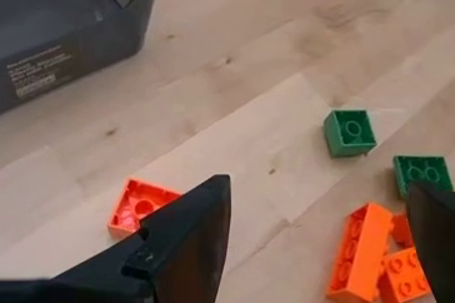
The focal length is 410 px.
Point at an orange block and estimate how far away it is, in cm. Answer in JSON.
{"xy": [364, 244], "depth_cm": 26.9}
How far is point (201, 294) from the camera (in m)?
0.081
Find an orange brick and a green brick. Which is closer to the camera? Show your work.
Orange brick: pixel (403, 281), depth ≈ 27.8 cm
Green brick: pixel (346, 124), depth ≈ 32.9 cm
Depths: 27.8 < 32.9
Answer: orange brick
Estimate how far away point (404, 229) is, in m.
0.299
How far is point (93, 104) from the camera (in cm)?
28.9
